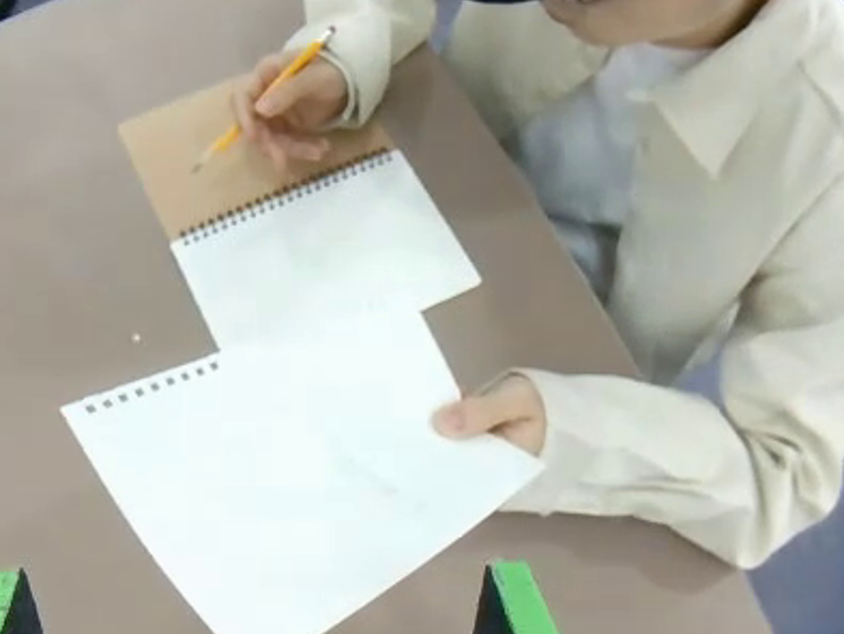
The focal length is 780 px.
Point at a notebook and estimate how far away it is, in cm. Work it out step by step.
Pixel: (278, 473)
Edge pixels: (151, 551), (438, 351)
Span in the image = √((438 − 151)² + (551 − 351)²) = 350 px
Real span ≈ 25.7 cm
Distance from the camera = focal length × real span ÷ span in the image = 780 × 25.7 ÷ 350 = 57.3 cm
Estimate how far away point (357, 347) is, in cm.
58.5
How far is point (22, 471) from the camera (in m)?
0.557
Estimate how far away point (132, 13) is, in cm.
69.6
